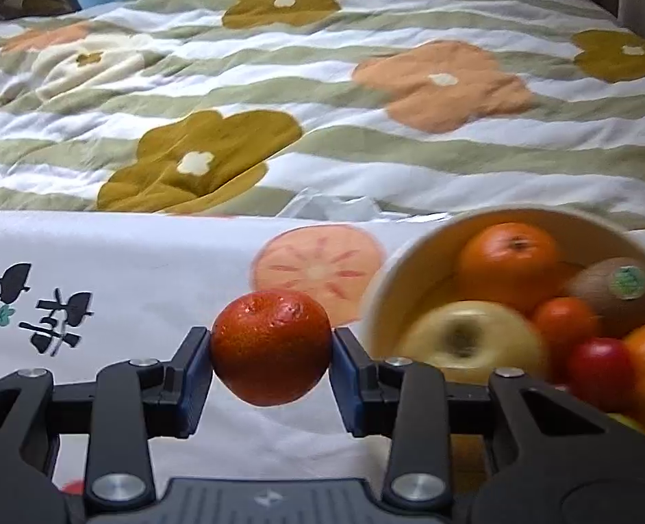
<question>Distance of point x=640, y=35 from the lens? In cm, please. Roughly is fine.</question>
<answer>105 cm.</answer>
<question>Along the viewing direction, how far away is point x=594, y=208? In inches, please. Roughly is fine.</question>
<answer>22 in.</answer>
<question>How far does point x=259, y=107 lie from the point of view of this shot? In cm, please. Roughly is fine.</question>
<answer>76 cm.</answer>
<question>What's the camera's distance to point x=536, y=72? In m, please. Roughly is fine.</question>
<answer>0.78 m.</answer>
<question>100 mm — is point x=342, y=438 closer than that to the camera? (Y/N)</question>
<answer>N.</answer>
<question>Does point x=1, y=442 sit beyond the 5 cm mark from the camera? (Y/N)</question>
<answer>Y.</answer>
